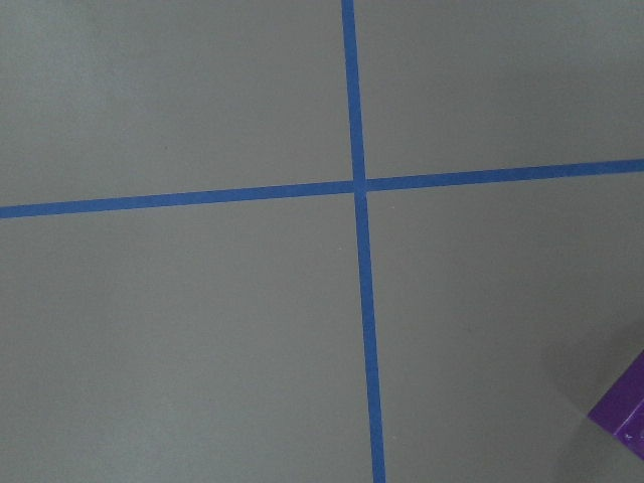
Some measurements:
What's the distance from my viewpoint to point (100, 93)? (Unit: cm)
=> 39.4 cm
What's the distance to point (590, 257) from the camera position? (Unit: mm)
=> 363 mm
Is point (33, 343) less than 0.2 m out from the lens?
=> no
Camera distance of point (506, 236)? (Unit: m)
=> 0.369 m
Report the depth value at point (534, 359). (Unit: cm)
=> 36.6 cm
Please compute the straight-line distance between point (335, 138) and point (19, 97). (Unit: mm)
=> 275 mm
